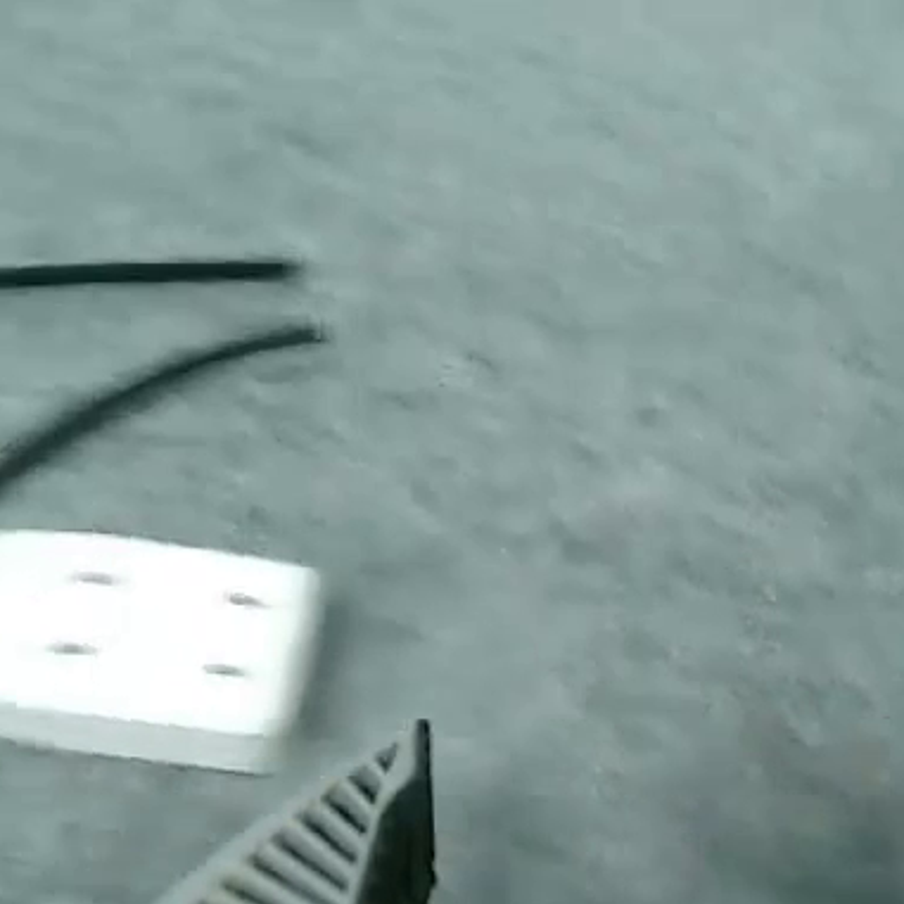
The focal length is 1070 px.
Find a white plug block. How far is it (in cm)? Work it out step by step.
Pixel: (77, 639)
Edge pixels: (90, 751), (119, 537)
Size in pixels = √((119 − 90)² + (751 − 537)²) = 216 px
Actual size ≈ 3.3 cm
Depth = focal length × actual size ÷ size in pixels = 1070 × 3.3 ÷ 216 = 16.3 cm
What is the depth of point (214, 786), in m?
0.168
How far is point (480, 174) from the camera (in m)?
0.258
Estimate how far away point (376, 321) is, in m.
0.226
